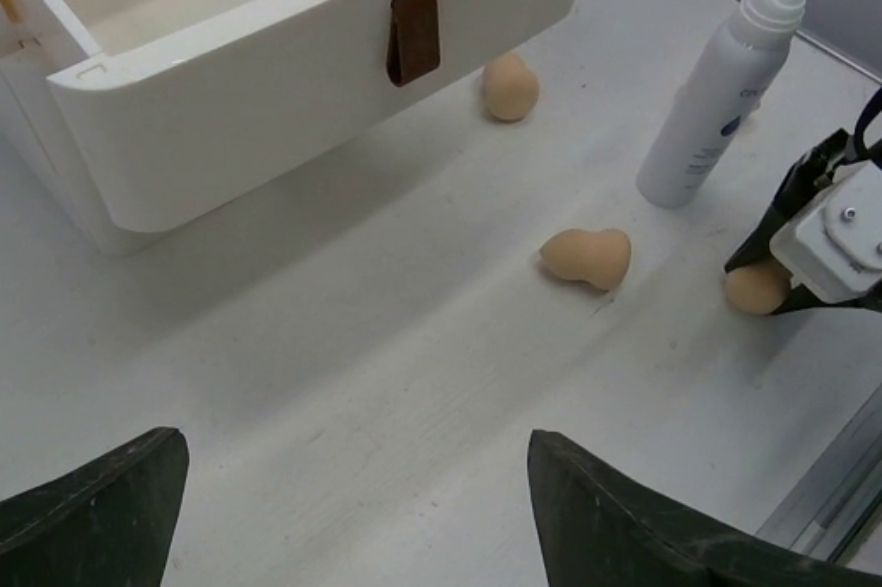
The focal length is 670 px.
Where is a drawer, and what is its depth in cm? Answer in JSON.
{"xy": [214, 72], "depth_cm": 22.5}
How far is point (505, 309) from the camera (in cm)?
43.7
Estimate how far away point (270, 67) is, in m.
0.24
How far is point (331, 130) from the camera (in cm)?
28.9
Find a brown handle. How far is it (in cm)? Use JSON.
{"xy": [415, 12], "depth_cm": 25.9}
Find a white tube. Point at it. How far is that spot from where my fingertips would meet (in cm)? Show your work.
Where the fingertips would meet: at (353, 445), depth ≈ 14.9 cm
White tube: at (744, 55), depth ≈ 37.1 cm
Forward = object depth - fingertip depth = 37.1 - 14.9 = 22.2 cm
Right of the fingertips ≈ 21.1 cm
Down from the fingertips ≈ -19.3 cm
Total distance = √(forward² + right² + down²) = √(22.2² + 21.1² + (-19.3)²) = 36.2 cm
